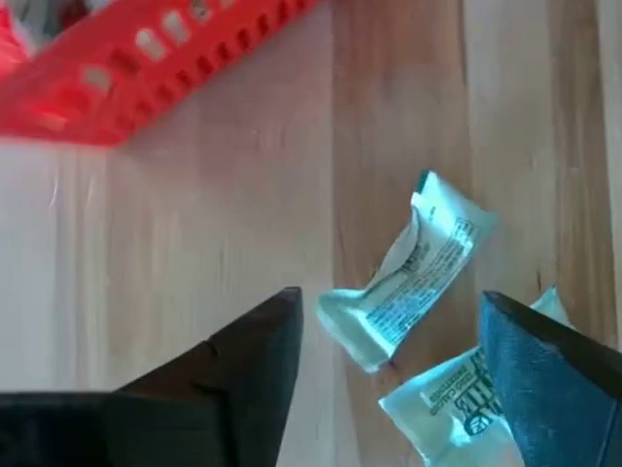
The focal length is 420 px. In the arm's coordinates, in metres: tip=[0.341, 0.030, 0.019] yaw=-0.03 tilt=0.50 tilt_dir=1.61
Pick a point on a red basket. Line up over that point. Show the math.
Red basket: pixel (82, 93)
Where the gripper would land: (395, 312)
Error right in the picture ≈ -0.073 m
Error up in the picture ≈ 0.050 m
Picture right, in the arm's axes = (cos(yaw), sin(yaw)) = (cos(-0.03), sin(-0.03)) = (1.000, -0.030)
Picture up, in the arm's axes = (-sin(yaw), cos(yaw)) = (0.030, 1.000)
Move = error right · picture right + error up · picture up = -0.073 · (1.000, -0.030) + 0.050 · (0.030, 1.000) = (-0.071, 0.052) m
Goal = tip + move = (0.341, 0.030) + (-0.071, 0.052) = (0.270, 0.082) m
Distance to move = √((-0.071)² + 0.052²) = 0.088 m
Already lined up (within 0.02 m)? 0.088 ≥ 0.02, so no
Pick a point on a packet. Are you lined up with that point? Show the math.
Packet: pixel (370, 315)
Where the gripper would land: (395, 312)
Error right in the picture ≈ -0.008 m
Error up in the picture ≈ -0.001 m
Picture right, in the arm's axes = (cos(yaw), sin(yaw)) = (cos(-0.03), sin(-0.03)) = (1.000, -0.030)
Picture up, in the arm's axes = (-sin(yaw), cos(yaw)) = (0.030, 1.000)
Move = error right · picture right + error up · picture up = -0.008 · (1.000, -0.030) + (-0.001) · (0.030, 1.000) = (-0.008, -0.001) m
Goal = tip + move = (0.341, 0.030) + (-0.008, -0.001) = (0.333, 0.029) m
Distance to move = √((-0.008)² + (-0.001)²) = 0.008 m
Lined up (within 0.02 m)? 0.008 < 0.02, so yes
